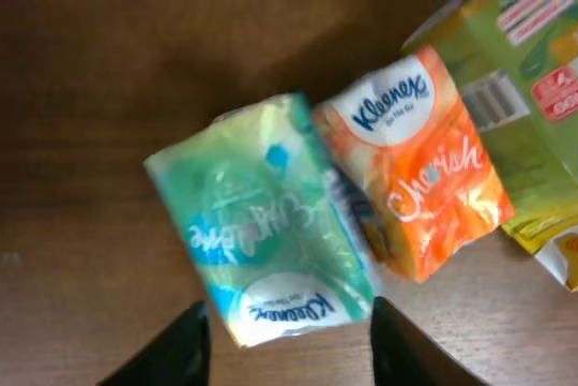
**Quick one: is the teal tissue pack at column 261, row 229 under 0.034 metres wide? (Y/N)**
N

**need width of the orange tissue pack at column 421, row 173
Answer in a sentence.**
The span of the orange tissue pack at column 421, row 173 from edge to edge is 0.049 metres.

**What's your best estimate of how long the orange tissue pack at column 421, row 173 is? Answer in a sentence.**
Measured end to end, the orange tissue pack at column 421, row 173 is approximately 0.073 metres.

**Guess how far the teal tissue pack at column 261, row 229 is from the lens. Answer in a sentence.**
The range from the camera to the teal tissue pack at column 261, row 229 is 0.115 metres.

